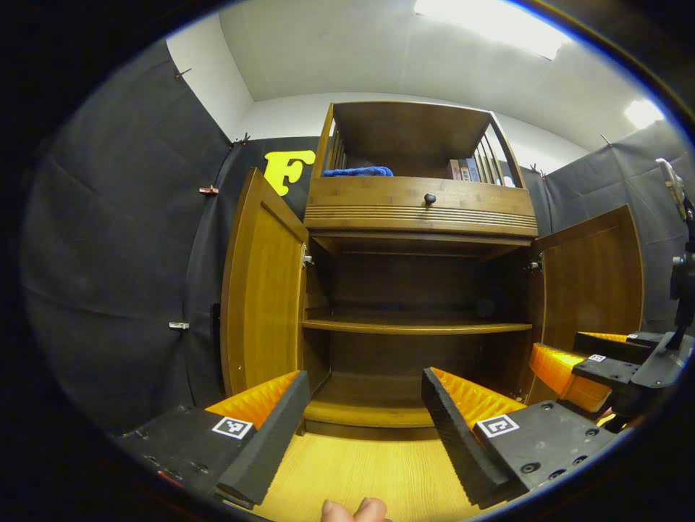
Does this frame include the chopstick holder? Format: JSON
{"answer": false}
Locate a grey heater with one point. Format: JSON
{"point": null}
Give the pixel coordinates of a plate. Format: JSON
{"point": null}
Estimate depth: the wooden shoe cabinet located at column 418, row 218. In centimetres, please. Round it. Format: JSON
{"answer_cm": 49}
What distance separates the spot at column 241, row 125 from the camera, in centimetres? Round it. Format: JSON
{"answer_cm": 169}
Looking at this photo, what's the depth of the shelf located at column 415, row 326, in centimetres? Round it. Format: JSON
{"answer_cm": 48}
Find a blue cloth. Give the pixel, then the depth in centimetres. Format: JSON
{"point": [358, 172], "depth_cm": 58}
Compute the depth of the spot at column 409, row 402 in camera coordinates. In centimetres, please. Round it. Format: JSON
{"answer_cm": 56}
